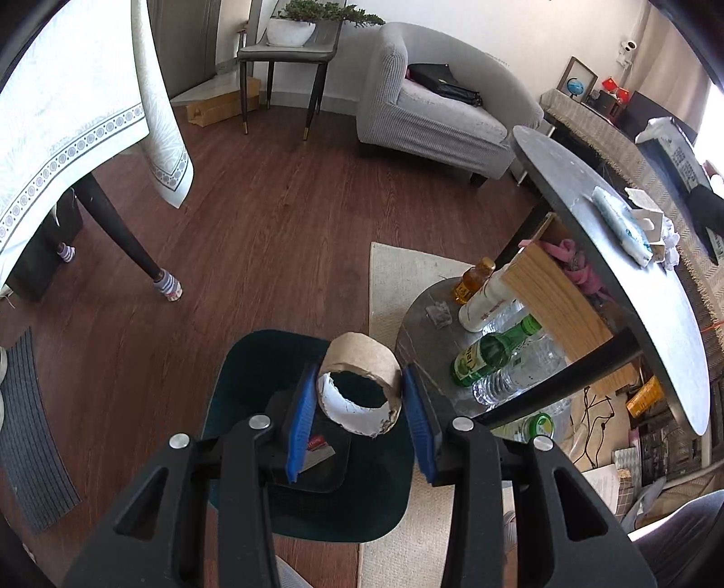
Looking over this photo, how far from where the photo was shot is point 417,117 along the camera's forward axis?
0.86 m

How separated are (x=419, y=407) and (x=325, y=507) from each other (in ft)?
1.43

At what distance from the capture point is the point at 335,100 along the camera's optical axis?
4.320ft

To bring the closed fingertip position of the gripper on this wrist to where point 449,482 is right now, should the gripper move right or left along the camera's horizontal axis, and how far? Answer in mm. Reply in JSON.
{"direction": "right", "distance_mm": 26}

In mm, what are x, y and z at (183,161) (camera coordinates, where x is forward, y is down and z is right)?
(325, -212, -271)

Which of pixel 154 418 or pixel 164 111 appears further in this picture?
pixel 154 418

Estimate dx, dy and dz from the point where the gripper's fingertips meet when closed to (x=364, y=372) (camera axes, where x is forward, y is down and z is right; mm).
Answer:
(-26, -7, 2)

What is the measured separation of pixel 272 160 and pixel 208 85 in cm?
160.0

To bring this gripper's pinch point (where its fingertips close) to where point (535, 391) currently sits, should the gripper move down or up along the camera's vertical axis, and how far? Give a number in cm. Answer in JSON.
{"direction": "down", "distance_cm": 6.4}

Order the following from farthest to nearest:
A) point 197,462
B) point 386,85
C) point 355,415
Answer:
1. point 386,85
2. point 355,415
3. point 197,462

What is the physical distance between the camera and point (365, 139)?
0.98 m

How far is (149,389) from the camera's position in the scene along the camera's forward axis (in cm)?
45.6

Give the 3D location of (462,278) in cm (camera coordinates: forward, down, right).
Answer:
(56.5, -4.6, 22.0)

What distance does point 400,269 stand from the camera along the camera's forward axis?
78.5cm

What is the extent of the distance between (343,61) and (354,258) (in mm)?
1223

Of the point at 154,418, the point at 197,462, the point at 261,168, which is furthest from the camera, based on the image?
the point at 261,168

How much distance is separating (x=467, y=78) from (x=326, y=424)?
5.063 feet

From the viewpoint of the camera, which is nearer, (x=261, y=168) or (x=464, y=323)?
(x=464, y=323)

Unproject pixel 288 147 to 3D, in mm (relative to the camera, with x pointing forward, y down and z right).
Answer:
(1055, -665, -307)

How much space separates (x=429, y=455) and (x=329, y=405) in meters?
0.06

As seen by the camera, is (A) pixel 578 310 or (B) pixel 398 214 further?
(B) pixel 398 214

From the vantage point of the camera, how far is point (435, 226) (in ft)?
3.10

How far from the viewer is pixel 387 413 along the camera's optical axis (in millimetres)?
132

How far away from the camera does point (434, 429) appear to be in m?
0.08

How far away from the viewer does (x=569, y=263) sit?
0.28 m

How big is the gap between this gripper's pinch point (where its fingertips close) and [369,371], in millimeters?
28

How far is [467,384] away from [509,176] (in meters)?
1.57
